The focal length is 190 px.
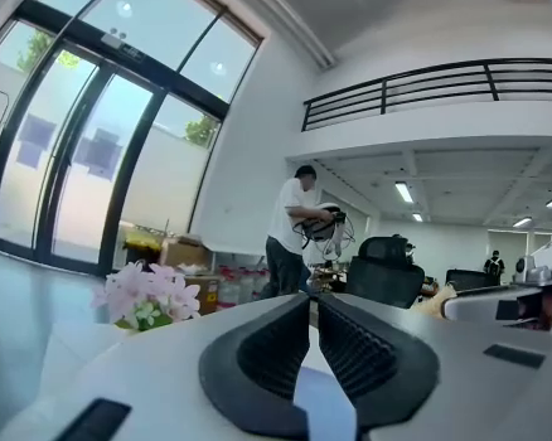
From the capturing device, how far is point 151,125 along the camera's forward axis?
2.023 metres

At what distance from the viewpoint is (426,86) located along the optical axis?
168.2 centimetres

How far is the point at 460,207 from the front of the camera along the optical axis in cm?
341.9

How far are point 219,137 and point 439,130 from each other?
9.081 feet

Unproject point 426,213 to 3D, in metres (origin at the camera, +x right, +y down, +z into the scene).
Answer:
(4.247, -0.107, 4.362)

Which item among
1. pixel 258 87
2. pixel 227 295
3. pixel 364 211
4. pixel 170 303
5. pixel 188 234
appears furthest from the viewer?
pixel 364 211

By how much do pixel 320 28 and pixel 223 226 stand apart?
164.88 inches

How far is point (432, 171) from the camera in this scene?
2.546 meters

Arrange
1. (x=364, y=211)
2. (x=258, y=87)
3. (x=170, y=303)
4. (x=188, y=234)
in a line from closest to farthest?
(x=170, y=303) < (x=188, y=234) < (x=258, y=87) < (x=364, y=211)

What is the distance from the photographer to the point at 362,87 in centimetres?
241.0

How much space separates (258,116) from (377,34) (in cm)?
289.9

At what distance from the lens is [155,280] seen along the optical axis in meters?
0.321

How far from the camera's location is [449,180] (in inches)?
102.11

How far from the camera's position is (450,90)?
1.446m

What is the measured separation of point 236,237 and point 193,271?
0.959m

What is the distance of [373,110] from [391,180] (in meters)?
1.454

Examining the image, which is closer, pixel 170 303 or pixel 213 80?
pixel 170 303

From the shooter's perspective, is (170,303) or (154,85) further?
(154,85)

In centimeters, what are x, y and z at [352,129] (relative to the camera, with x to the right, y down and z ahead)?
(101.4, -124.9, 225.4)

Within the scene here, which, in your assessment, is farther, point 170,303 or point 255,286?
point 255,286

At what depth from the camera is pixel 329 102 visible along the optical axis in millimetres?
2838

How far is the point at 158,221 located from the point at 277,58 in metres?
3.267

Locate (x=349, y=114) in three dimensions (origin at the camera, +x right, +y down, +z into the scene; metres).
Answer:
(1.109, -1.663, 2.515)
